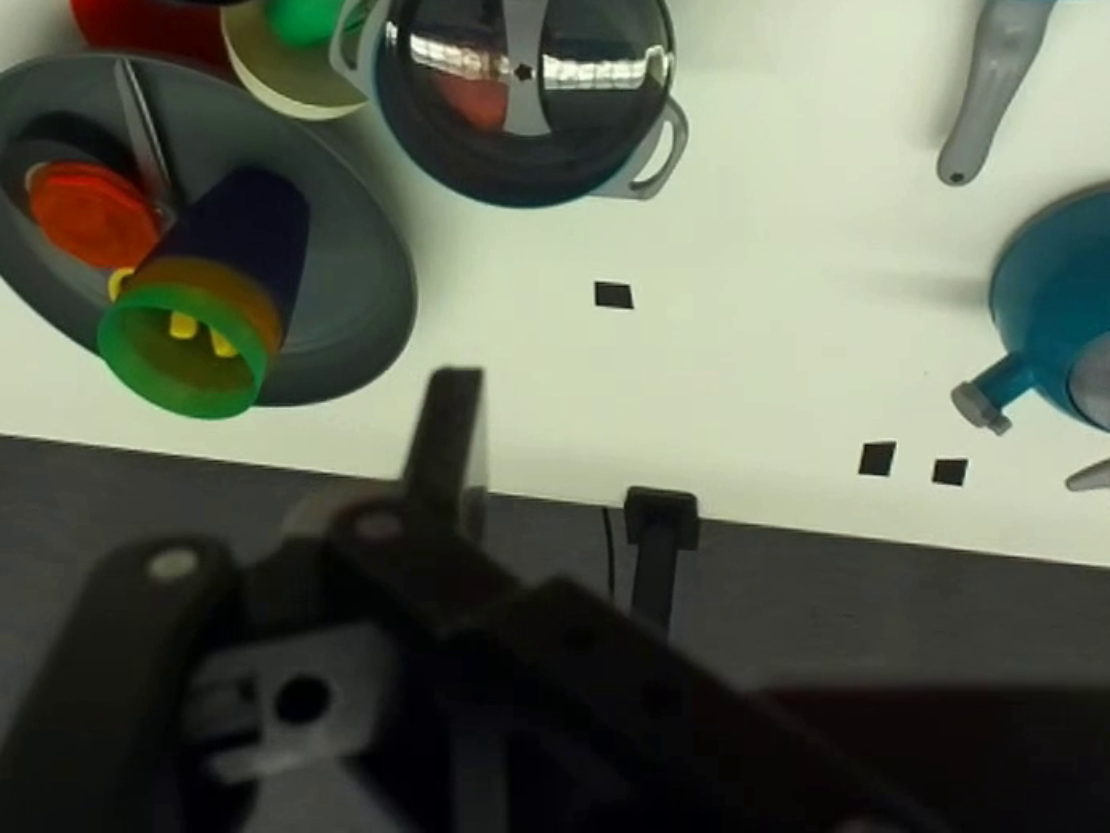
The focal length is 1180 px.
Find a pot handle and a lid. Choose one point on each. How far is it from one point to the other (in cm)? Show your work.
Pot handle: pixel (1017, 12), depth ~ 48.1 cm
Lid: pixel (525, 56), depth ~ 44.5 cm
Gap across the image ~ 20.1 cm
Depth gap = 48.1 - 44.5 = 3.6 cm
Total distance = sqrt(gap across the image**2 + depth gap**2) = sqrt(20.1**2 + 3.6**2) = 20.4 cm
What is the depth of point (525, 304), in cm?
66.8
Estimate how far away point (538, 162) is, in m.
0.49
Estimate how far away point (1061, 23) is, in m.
0.51
